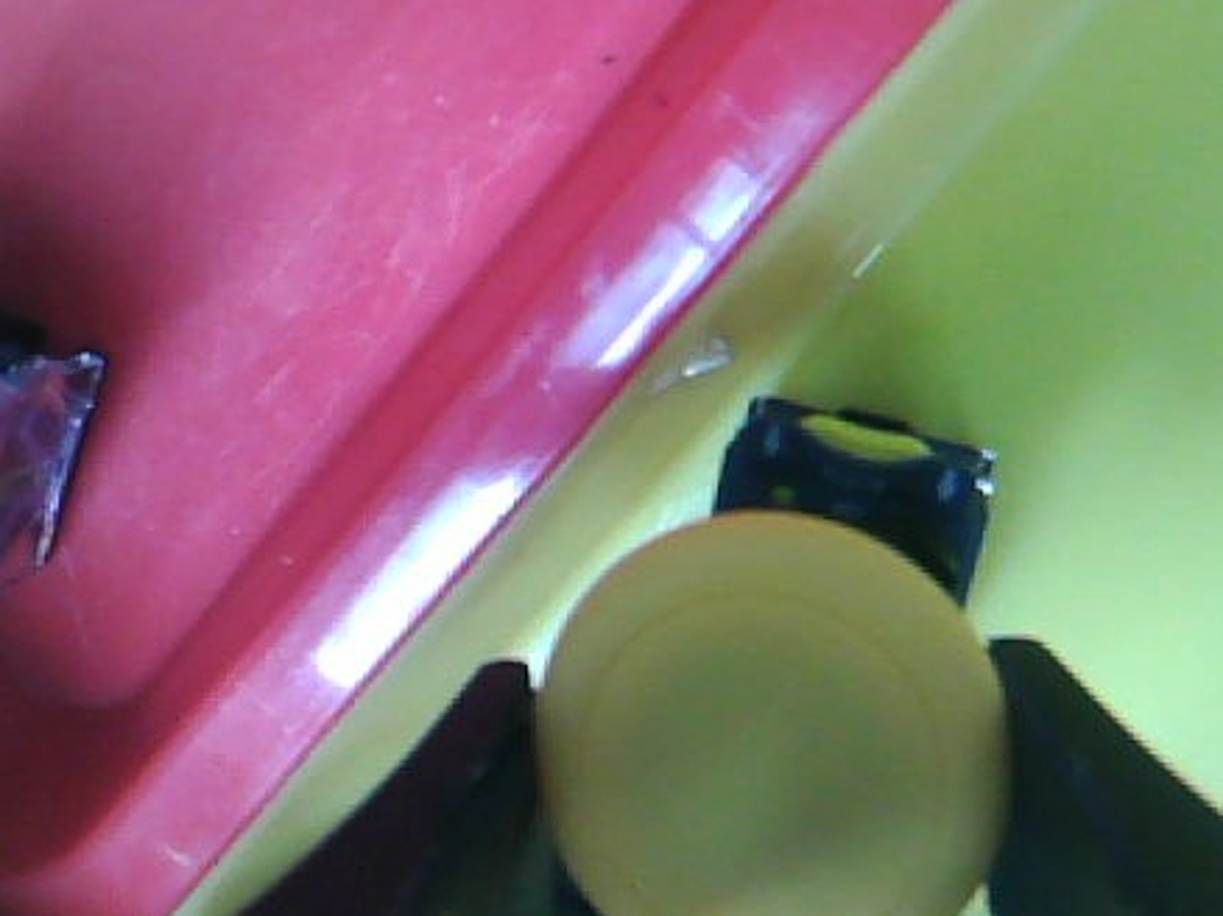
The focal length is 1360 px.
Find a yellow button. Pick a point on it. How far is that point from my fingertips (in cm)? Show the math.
Where the fingertips would meet: pixel (774, 761), depth ≈ 11.7 cm
Yellow button: pixel (772, 705), depth ≈ 10.3 cm
Ahead = object depth − fingertip depth = 10.3 − 11.7 = -1.4 cm
Right of the fingertips ≈ 0.0 cm
Down from the fingertips ≈ -0.8 cm
Straight-line distance = √(ahead² + right² + down²) = √((-1.4)² + 0.0² + (-0.8)²) = 1.6 cm
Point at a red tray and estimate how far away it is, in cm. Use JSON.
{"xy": [350, 85], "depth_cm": 17.1}
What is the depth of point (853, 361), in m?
0.170
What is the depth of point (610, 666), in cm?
10.4
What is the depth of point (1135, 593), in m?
0.172
